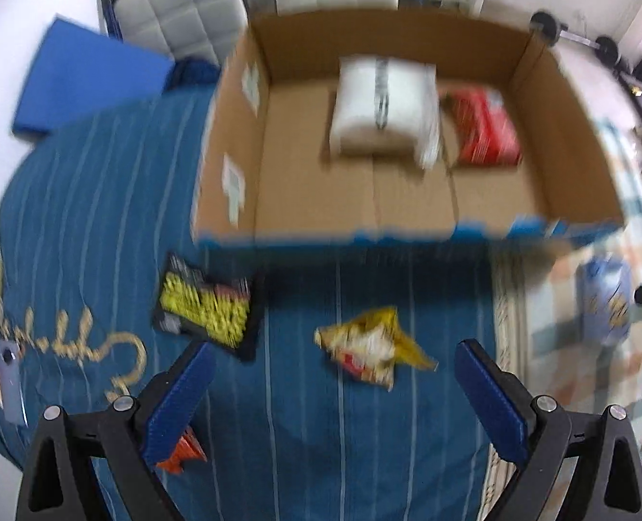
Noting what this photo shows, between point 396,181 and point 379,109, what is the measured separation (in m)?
0.078

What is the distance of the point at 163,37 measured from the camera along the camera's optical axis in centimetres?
58.6

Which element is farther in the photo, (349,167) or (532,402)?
(349,167)

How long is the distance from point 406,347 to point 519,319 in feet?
0.462

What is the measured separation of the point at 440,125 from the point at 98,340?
0.503m

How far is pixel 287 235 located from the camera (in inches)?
11.54

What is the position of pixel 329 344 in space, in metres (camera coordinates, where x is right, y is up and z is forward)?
(0.007, -0.073, 0.251)

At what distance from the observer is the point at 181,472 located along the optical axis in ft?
0.811

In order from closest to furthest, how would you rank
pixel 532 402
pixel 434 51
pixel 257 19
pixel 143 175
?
pixel 532 402
pixel 257 19
pixel 434 51
pixel 143 175

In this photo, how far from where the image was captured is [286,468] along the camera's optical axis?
245 mm

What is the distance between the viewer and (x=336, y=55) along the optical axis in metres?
0.280

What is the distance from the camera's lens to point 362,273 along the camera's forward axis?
0.925 feet

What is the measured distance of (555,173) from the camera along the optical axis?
228mm

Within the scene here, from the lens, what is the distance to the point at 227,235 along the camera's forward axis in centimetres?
23.1

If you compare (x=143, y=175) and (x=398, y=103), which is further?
(x=143, y=175)

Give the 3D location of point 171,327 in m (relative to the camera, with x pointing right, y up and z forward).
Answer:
(-0.162, -0.073, 0.284)

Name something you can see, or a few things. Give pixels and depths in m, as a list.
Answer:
- cardboard box (566,129): 0.196 m
- yellow snack bag (371,349): 0.222 m

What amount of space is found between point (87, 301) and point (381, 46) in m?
0.484
